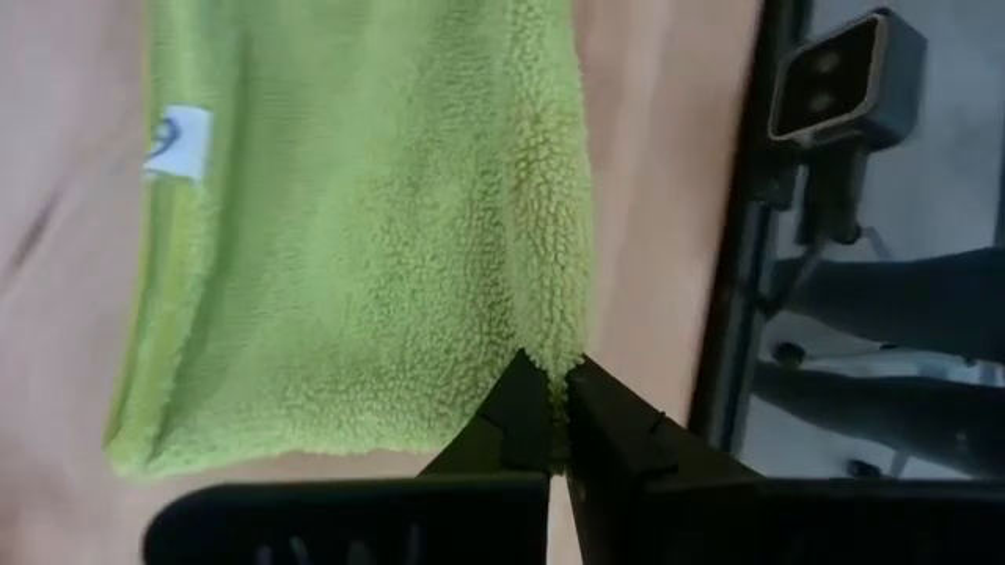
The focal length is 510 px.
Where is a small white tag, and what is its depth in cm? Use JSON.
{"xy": [176, 157], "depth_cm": 14.8}
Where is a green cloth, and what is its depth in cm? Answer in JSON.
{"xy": [368, 258], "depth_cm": 15.8}
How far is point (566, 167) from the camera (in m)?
0.117
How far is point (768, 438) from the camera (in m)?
0.810
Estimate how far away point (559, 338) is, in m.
0.105
